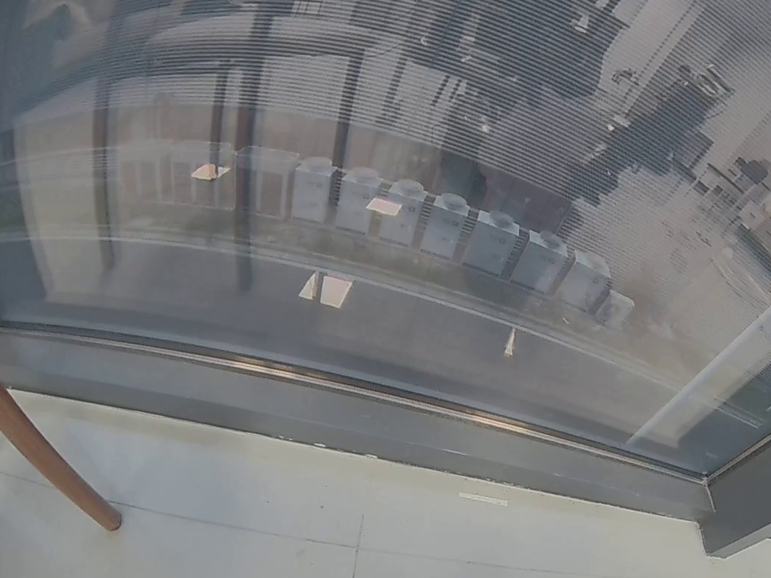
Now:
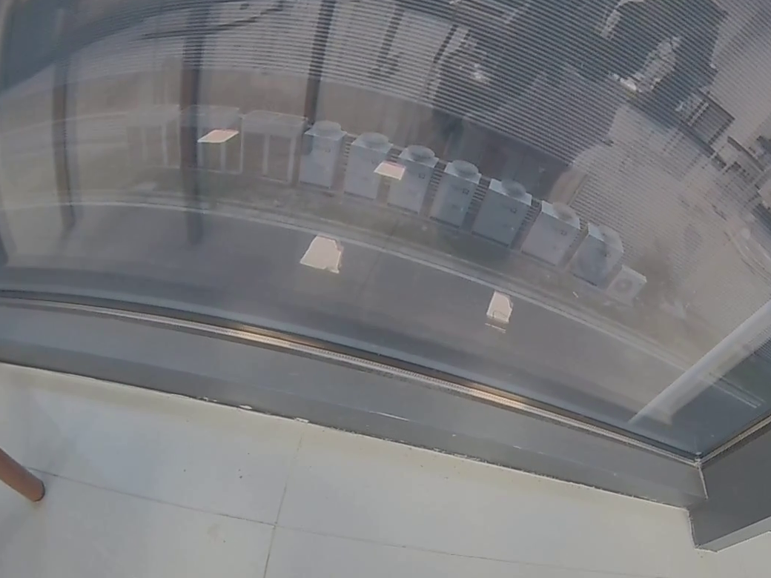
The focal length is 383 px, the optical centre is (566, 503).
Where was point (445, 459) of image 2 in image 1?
[495, 487]
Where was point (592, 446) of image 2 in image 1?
[617, 471]
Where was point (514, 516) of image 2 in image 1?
[556, 534]
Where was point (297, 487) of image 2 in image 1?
[373, 515]
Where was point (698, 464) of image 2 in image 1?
[705, 483]
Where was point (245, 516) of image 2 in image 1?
[329, 541]
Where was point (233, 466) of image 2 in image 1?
[312, 497]
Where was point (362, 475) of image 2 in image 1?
[428, 503]
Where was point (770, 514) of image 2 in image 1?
out of view
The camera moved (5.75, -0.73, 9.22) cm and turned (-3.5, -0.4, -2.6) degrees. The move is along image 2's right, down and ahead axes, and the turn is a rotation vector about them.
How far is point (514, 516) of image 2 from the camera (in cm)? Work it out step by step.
In image 1: (556, 534)
Lens distortion: small
Without the rotation = (556, 534) rotated by (3.5, 0.4, 2.6) degrees = (558, 510)
Disparity in x = 558 - 514 = 44 px
Pixels from centre = 558 - 566 = -8 px
Depth = (focal length × move right - pixels from centre × move ahead) / disparity = (383 × 5.75 - (-8) × 9.22) / 44 = (2202.25 - (-73.76)) / 44 = 2276.01 / 44 = 51.7 cm
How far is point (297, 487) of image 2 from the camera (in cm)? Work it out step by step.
In image 1: (373, 515)
Lens distortion: too large to triangulate
Estimated depth ≈ 39.1 cm
